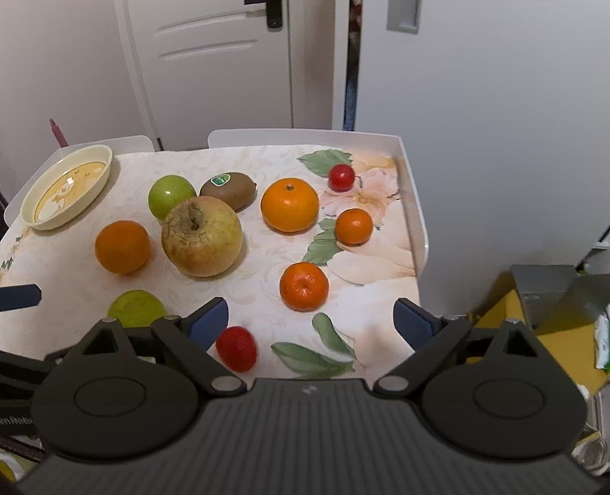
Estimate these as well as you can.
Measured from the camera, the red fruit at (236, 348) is 19 centimetres away.
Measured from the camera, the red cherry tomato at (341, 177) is 32 centimetres away.
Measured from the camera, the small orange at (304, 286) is 22 centimetres away.
